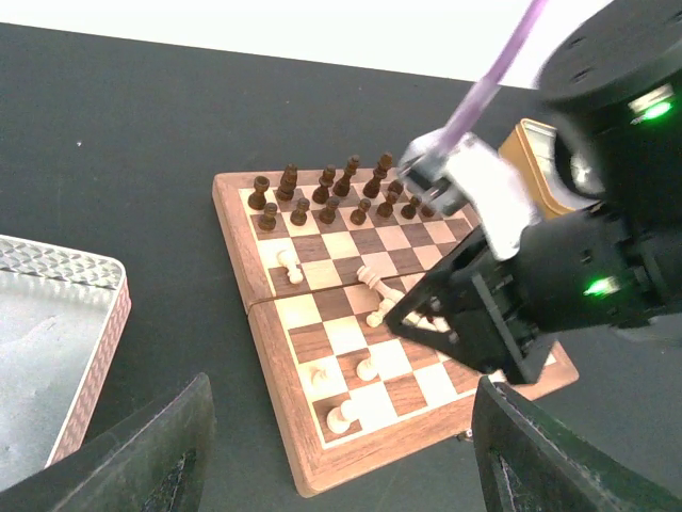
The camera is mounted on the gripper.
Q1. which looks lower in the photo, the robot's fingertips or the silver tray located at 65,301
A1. In the photo, the robot's fingertips appear lower than the silver tray located at 65,301.

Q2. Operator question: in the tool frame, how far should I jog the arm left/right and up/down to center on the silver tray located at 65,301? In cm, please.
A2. Move 21.1 cm left and 9.1 cm down.

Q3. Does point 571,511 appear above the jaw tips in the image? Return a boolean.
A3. False.

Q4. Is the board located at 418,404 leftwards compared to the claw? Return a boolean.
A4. false

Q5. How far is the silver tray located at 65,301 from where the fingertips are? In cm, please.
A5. Distance is 29.8 cm.

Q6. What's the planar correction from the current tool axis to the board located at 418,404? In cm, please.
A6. Move the gripper 5.6 cm right and 17.6 cm down.

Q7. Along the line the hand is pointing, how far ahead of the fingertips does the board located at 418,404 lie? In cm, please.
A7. Close to 17.7 cm.

